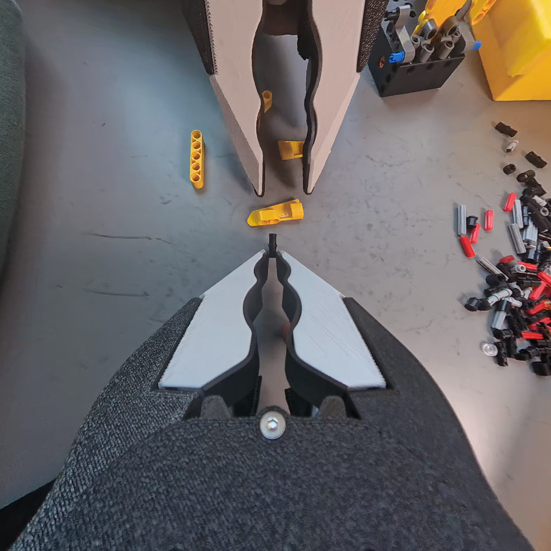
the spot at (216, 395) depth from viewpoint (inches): 2.5
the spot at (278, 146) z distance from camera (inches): 6.7
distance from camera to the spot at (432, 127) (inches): 7.5
